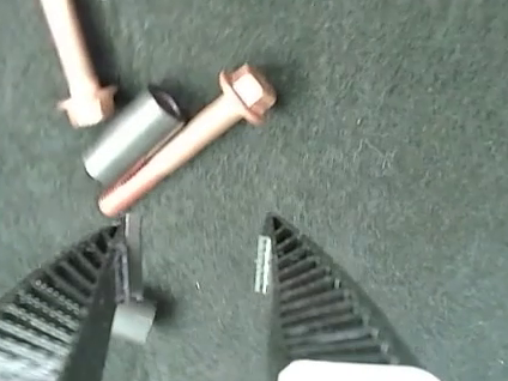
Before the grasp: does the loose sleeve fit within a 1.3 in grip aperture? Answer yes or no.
Yes

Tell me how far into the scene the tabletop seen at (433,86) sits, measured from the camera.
The tabletop sits about 6.6 in away.

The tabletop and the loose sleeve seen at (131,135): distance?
The distance is about 3.7 in.

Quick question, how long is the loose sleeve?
About 1.5 in.

